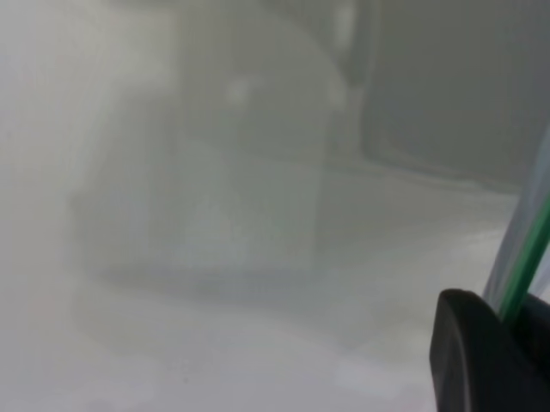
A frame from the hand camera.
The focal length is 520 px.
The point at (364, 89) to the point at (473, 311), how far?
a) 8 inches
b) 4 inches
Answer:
b)
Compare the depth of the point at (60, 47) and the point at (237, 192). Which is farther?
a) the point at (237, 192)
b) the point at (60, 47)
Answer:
a)
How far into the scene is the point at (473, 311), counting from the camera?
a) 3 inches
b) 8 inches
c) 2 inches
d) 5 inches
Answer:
d)
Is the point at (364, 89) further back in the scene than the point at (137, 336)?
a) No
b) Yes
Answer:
a)
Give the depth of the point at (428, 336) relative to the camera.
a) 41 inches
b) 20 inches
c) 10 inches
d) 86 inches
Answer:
c)
